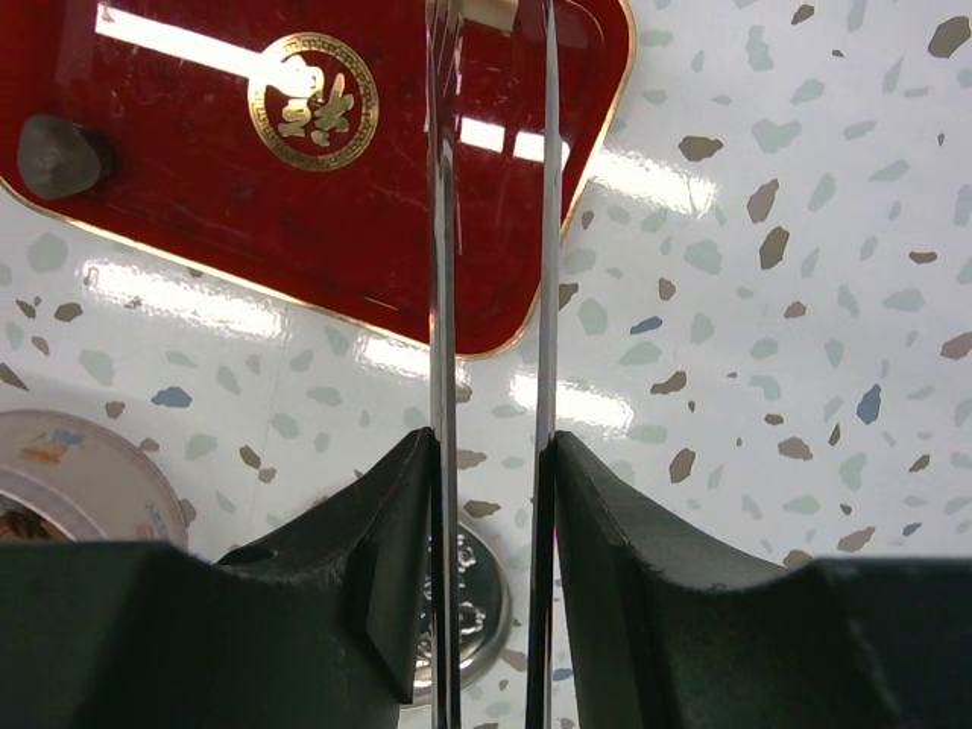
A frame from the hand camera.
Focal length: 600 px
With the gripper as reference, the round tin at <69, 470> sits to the left.
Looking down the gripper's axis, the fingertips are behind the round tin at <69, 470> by 5 centimetres.
